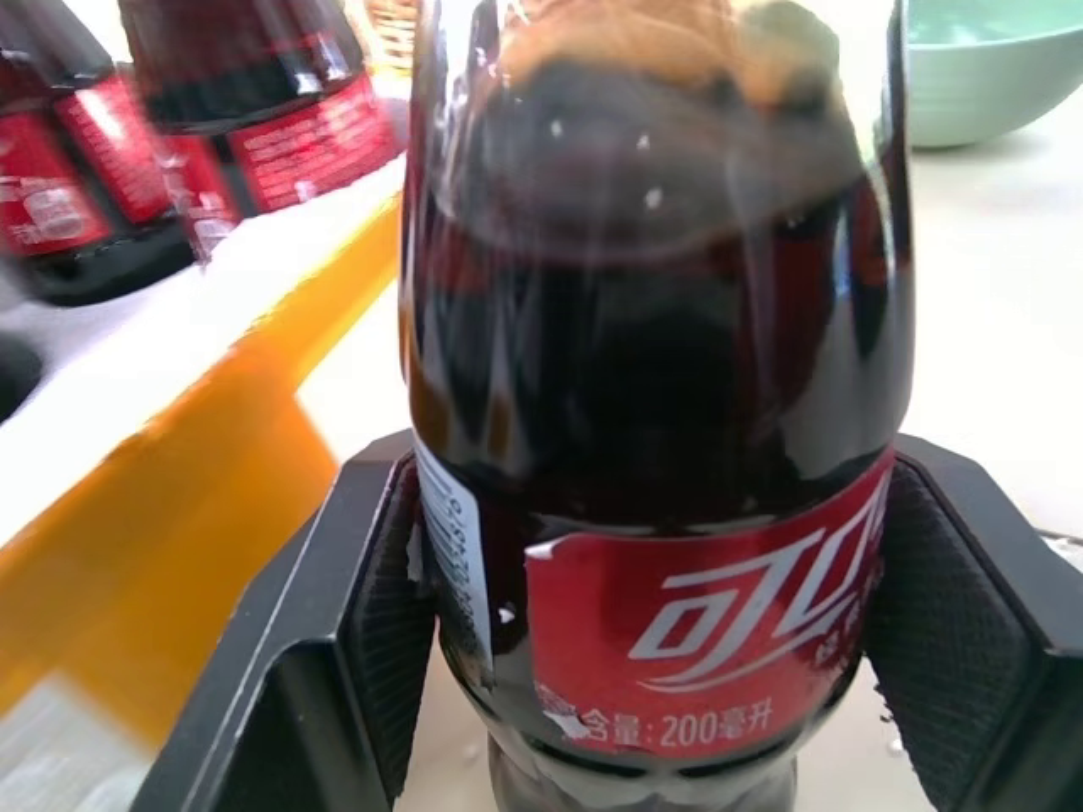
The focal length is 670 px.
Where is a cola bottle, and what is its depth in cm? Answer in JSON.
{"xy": [621, 559], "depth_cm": 5.5}
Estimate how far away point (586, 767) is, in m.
0.067
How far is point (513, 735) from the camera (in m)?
0.070
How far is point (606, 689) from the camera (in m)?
0.062
